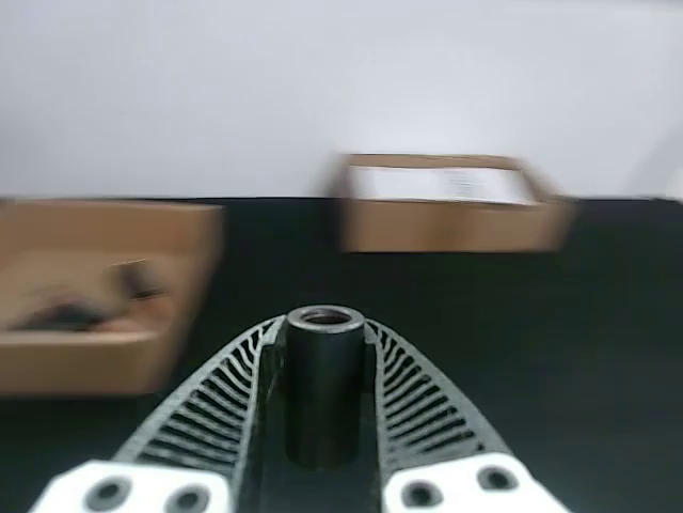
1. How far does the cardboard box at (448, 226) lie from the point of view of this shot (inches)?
approx. 16 inches
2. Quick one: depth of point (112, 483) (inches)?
approx. 3 inches
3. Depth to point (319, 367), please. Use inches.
approx. 5 inches
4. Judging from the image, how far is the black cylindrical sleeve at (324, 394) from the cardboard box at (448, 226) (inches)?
approx. 12 inches
